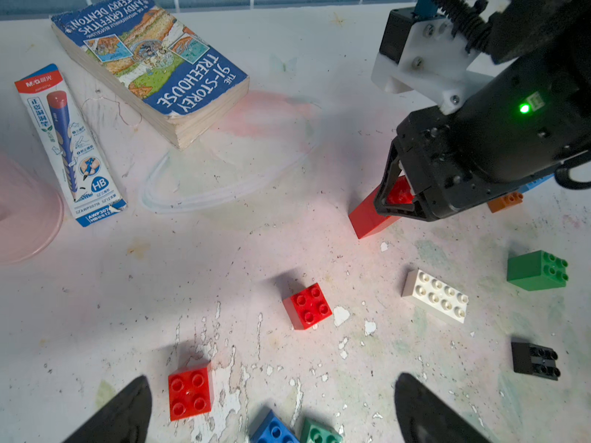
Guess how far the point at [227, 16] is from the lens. 15.4 inches
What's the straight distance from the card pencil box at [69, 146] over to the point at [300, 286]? 11.5 inches
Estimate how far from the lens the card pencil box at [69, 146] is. 10.0 inches
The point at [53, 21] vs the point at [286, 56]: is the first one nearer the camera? Yes
